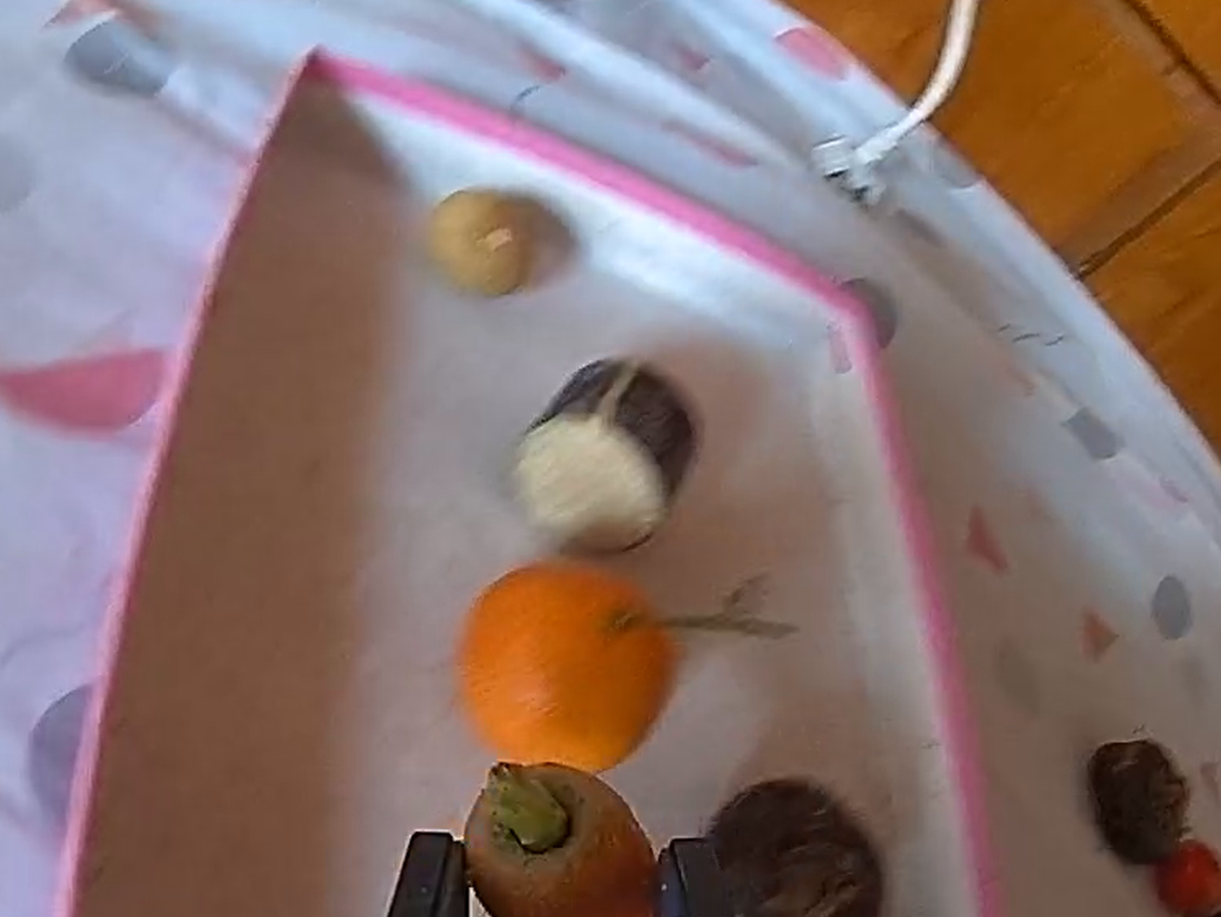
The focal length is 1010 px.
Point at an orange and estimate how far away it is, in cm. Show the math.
Pixel: (566, 651)
Endpoints: (460, 651), (671, 679)
Apparent size = √((671 − 460)² + (679 − 651)²) = 213 px
Physical size ≈ 3.6 cm
Depth = focal length × physical size ÷ apparent size = 1010 × 3.6 ÷ 213 = 17.1 cm
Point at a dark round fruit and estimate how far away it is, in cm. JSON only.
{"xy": [805, 875], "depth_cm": 18.0}
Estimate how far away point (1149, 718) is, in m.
0.35
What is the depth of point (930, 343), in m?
0.34
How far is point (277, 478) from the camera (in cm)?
18.7
